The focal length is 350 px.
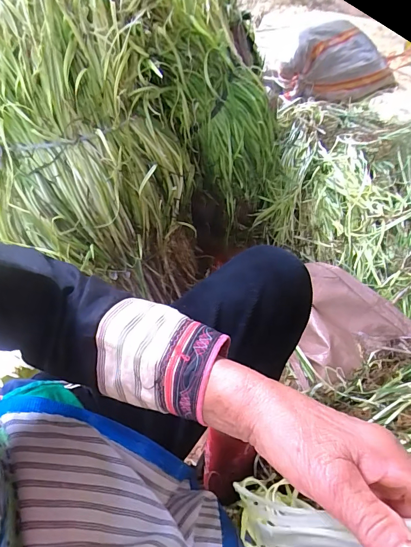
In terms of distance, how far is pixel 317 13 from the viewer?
2064 millimetres

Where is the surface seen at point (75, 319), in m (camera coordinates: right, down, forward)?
(-0.101, 0.036, 0.273)

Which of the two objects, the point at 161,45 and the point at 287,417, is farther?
the point at 161,45

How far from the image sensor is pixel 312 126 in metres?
1.24

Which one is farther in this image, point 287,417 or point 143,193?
point 143,193

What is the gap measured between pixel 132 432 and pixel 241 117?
0.68 meters

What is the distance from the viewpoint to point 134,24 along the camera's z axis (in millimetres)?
594

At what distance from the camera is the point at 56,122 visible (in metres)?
0.60

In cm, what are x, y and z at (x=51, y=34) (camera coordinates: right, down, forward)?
(-24.8, -38.5, 56.8)

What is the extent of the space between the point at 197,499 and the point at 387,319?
0.63m

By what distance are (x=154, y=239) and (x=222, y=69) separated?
0.40 meters

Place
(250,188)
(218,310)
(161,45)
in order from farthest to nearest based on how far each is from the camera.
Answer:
(250,188) > (161,45) > (218,310)

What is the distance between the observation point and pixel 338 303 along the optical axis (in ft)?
2.69

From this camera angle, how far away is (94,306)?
281mm

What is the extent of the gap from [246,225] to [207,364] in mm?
893

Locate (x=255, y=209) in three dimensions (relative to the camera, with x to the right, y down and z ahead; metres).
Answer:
(0.145, -0.186, 1.031)

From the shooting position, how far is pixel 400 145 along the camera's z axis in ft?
3.23

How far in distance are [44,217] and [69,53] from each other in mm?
282

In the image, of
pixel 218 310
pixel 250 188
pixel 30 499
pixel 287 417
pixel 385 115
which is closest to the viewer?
pixel 287 417

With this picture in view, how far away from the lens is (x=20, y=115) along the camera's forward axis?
1.934ft

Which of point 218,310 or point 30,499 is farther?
point 218,310

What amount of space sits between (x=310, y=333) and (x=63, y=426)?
58.6 centimetres

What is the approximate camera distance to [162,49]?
2.100ft
